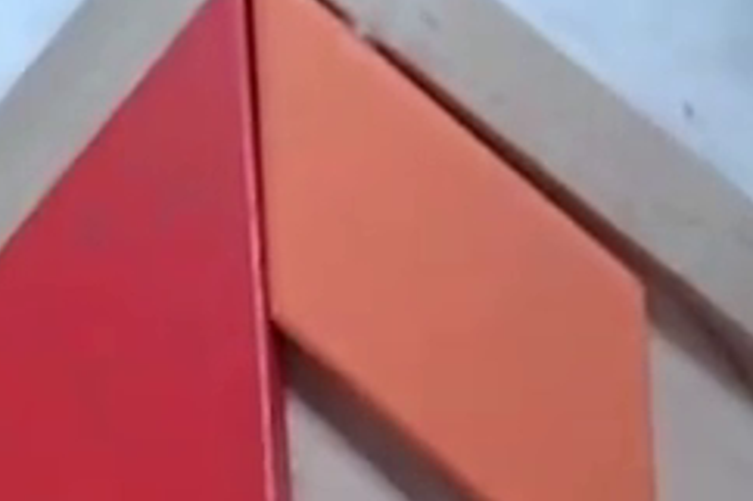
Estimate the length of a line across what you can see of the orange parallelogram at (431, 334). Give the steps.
Real span: about 2.3 cm
Edge pixels: (368, 405), (549, 203)
Span in pixels = sqrt((549 - 368)^2 + (405 - 203)^2) = 271 px
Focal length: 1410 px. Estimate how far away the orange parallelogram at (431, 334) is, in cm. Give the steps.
Distance from the camera = focal length * real span / span in pixels = 1410 * 2.3 / 271 = 12.0 cm
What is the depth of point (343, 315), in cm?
12.3
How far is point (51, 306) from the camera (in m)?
0.127
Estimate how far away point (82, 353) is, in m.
0.126
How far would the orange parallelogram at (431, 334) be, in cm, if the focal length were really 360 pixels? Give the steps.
Distance from the camera = focal length * real span / span in pixels = 360 * 2.3 / 271 = 3.1 cm
